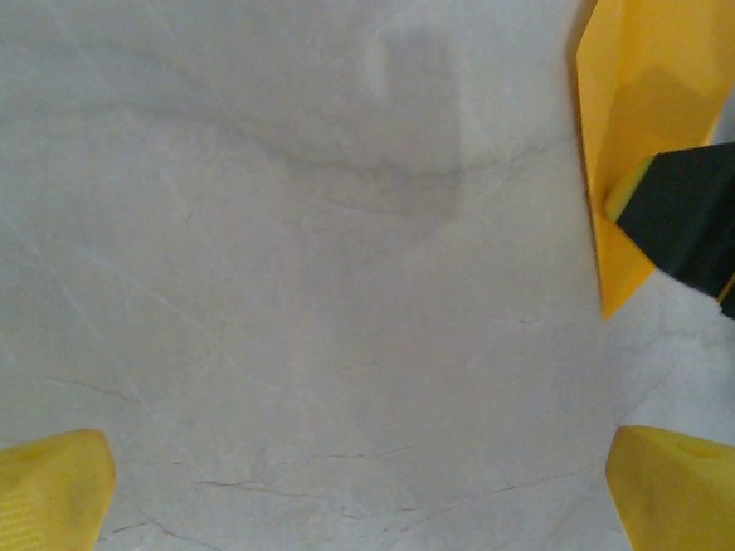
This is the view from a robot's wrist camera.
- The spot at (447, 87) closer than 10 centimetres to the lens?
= no
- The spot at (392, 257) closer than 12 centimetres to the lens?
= no
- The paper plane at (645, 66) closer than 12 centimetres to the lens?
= no
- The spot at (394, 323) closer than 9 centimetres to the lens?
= no
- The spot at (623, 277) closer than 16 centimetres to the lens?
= no
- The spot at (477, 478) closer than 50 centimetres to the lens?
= yes
